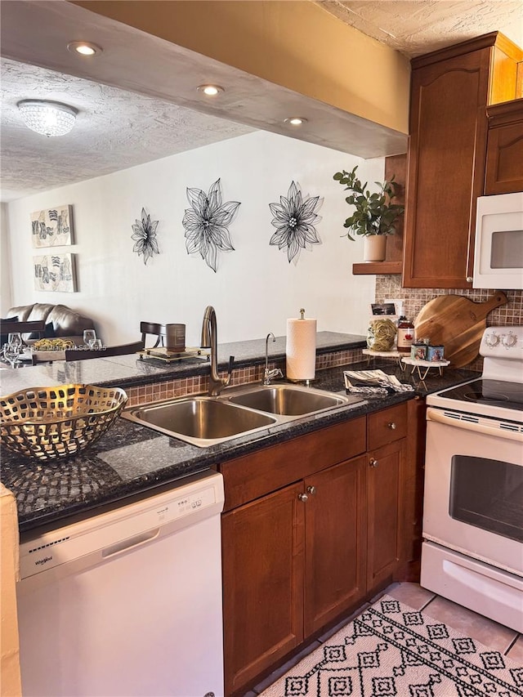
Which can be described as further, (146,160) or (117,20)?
(146,160)

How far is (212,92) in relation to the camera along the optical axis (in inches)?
73.7

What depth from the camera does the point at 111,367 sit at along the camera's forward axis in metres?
2.05

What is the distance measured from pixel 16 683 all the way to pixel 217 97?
194cm

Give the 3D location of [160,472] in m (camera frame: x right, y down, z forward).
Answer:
(-0.26, 0.33, 1.28)

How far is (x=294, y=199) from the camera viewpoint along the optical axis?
337cm

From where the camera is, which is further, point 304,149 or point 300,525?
point 304,149

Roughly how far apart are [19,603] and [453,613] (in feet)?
5.92

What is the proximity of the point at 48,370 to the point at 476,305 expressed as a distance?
2.12 m

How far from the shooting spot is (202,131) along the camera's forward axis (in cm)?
364

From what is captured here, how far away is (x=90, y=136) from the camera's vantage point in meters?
3.89

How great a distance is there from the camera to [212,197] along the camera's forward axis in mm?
3990

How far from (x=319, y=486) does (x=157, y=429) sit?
0.62 meters

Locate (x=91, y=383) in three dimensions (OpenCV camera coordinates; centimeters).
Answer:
(-60, 12, 174)

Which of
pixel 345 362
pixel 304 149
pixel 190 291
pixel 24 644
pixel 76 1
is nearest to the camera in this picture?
pixel 24 644

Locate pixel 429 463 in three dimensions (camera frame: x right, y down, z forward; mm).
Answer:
(737, 505, 2148)

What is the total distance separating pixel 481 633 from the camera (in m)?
1.97

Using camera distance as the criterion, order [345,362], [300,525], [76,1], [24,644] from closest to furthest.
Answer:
[24,644] → [76,1] → [300,525] → [345,362]

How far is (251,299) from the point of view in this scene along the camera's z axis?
12.5 feet

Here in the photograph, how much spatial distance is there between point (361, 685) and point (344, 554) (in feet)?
1.40

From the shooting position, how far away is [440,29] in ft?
7.02

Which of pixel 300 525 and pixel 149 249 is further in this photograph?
pixel 149 249

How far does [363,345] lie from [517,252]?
966 mm
